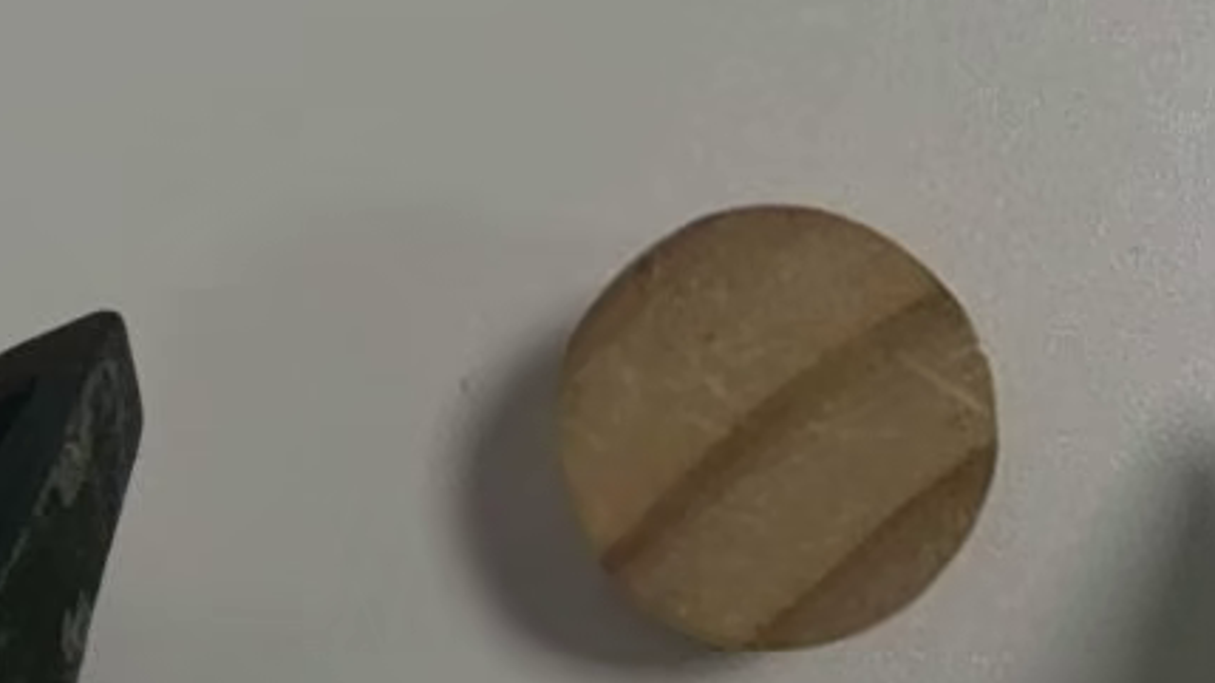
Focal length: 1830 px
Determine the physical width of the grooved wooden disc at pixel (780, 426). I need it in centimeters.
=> roughly 3.2 cm
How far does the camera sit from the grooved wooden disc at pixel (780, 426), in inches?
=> roughly 5.1 in
